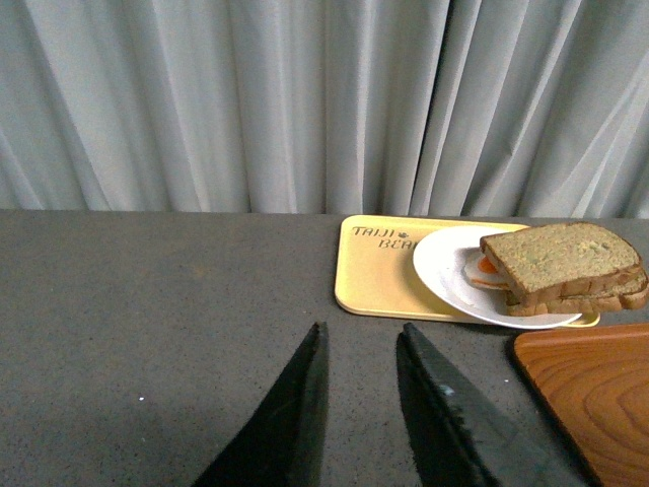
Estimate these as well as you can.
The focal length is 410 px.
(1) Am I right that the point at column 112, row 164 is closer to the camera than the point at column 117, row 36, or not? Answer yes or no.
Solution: no
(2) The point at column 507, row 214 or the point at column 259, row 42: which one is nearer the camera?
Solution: The point at column 259, row 42, I think.
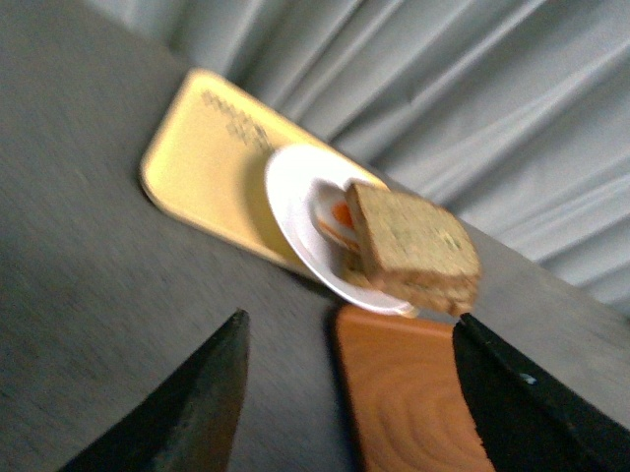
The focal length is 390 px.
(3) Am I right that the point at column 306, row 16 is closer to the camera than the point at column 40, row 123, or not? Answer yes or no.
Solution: no
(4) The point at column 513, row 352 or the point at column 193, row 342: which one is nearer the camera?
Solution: The point at column 513, row 352, I think.
